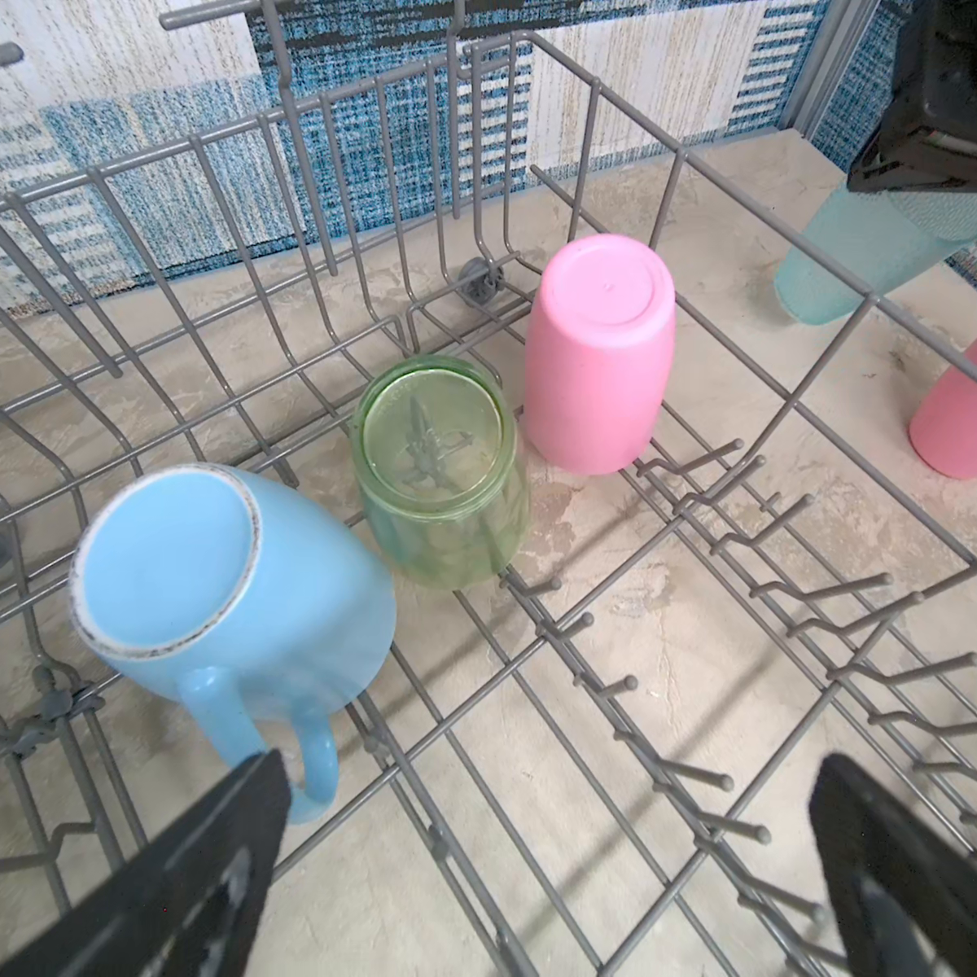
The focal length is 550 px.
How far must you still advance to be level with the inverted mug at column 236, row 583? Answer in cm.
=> 6.9cm
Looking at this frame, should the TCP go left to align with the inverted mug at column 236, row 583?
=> yes
